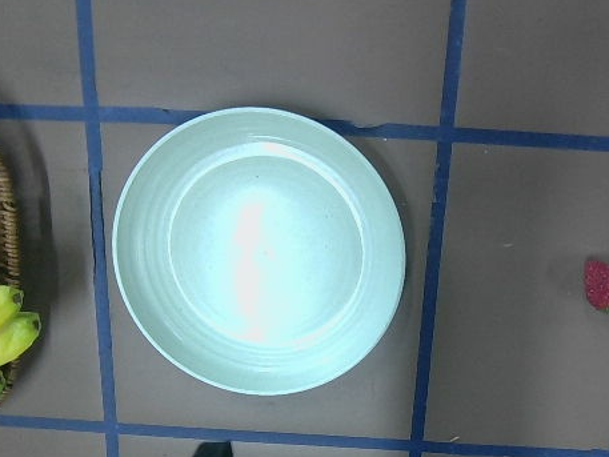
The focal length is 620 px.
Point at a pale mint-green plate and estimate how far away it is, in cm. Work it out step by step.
Pixel: (260, 260)
Opposite edges: (113, 251), (404, 251)
Size in the image = 404 - 113 = 291 px
Physical size ≈ 19.3 cm
Depth = focal length · physical size / size in the image = 620 · 19.3 / 291 = 41.1 cm
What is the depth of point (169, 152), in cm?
40.0
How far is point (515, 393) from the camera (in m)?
0.47
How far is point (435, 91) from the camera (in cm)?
40.8
